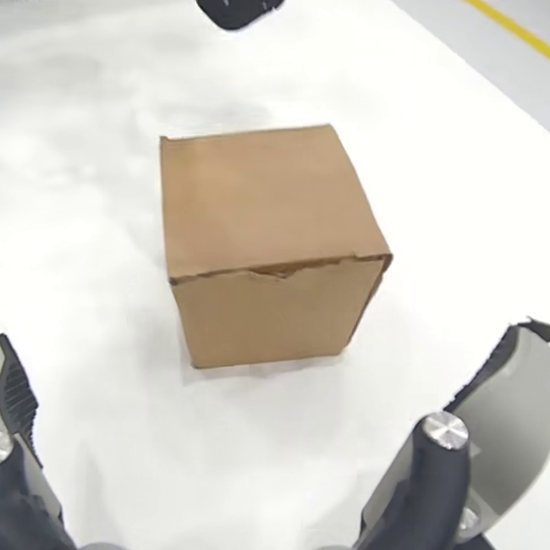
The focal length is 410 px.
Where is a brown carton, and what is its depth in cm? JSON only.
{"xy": [277, 250], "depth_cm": 15.0}
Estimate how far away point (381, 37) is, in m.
0.382
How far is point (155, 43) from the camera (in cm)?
38.5
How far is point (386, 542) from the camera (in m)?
0.061
